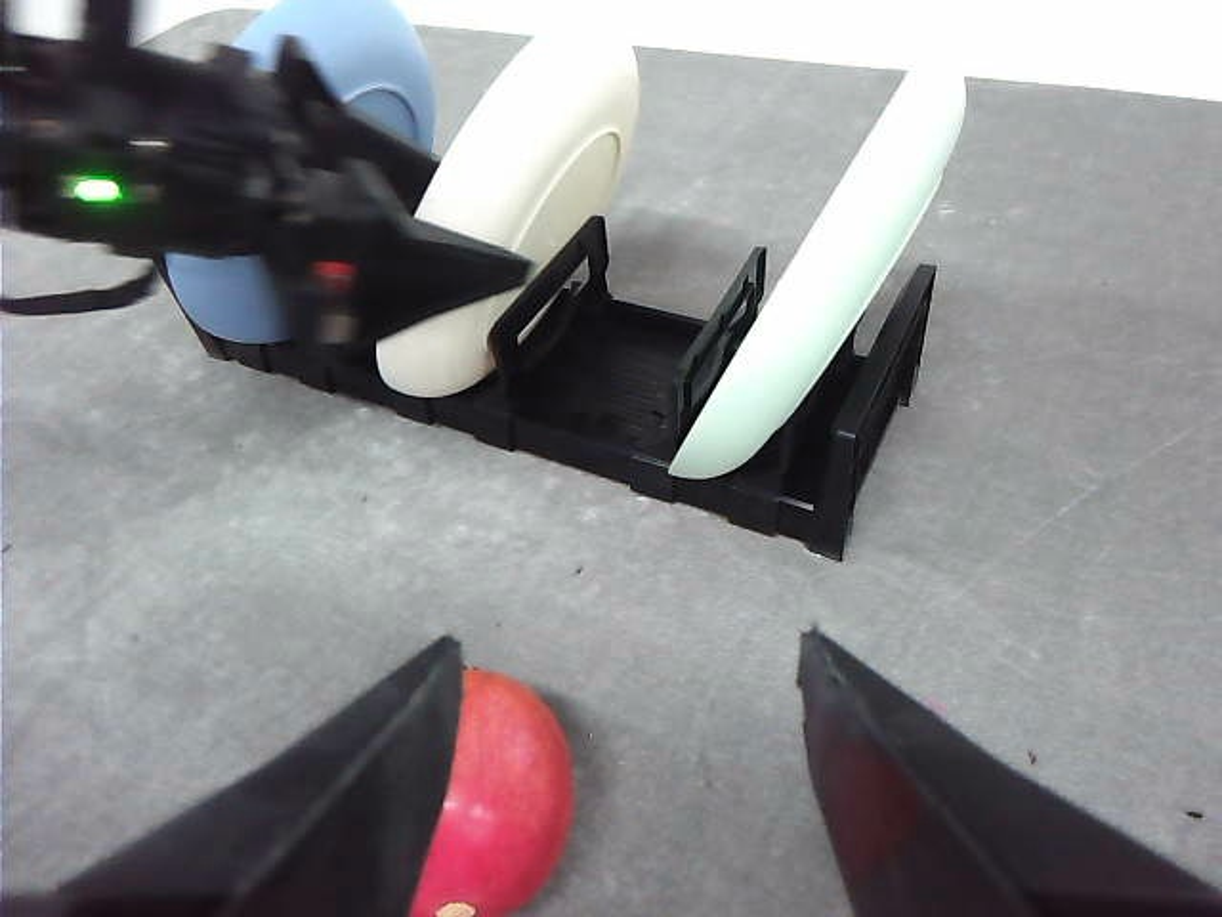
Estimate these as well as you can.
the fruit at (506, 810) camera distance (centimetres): 26.4
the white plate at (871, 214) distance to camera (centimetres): 26.6
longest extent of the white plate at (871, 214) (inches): 6.3
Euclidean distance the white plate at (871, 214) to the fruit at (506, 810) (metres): 0.214
